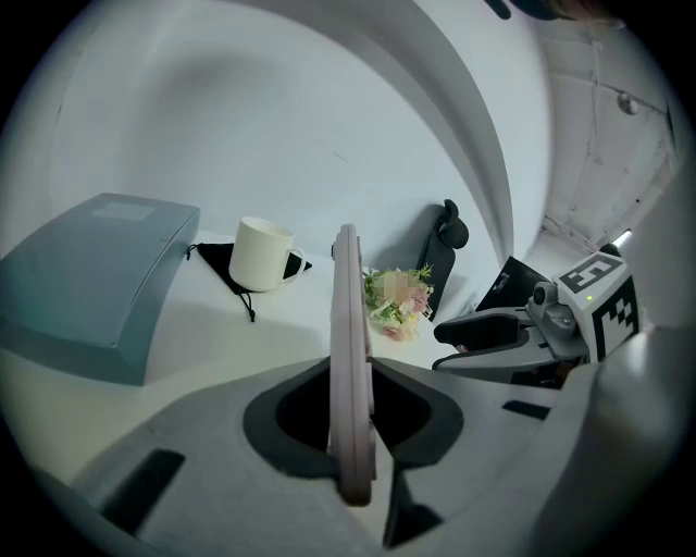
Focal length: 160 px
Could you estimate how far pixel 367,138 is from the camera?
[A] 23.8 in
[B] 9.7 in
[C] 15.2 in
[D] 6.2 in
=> [C]
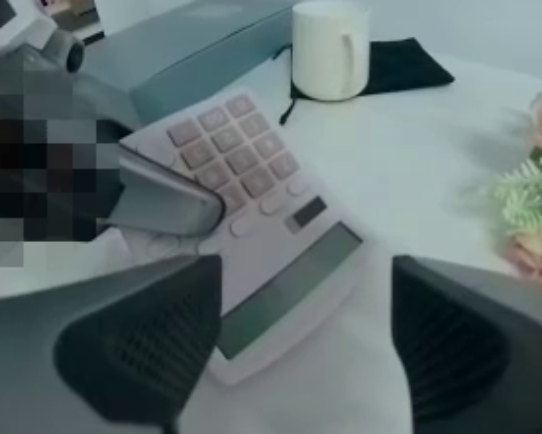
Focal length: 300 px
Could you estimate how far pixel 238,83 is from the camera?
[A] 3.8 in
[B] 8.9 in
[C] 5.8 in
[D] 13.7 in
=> [D]
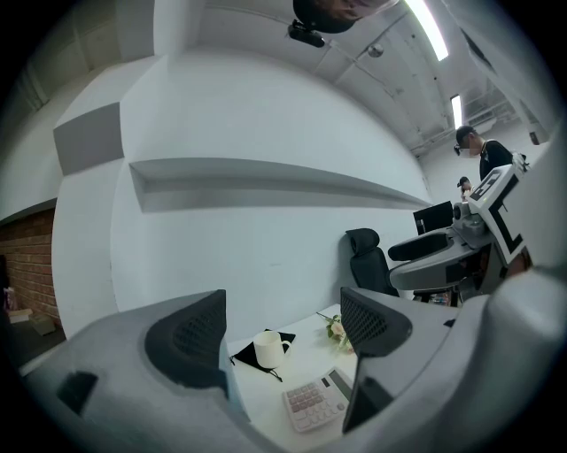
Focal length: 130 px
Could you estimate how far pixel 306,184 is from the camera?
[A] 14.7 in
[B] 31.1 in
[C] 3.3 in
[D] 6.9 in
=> [B]
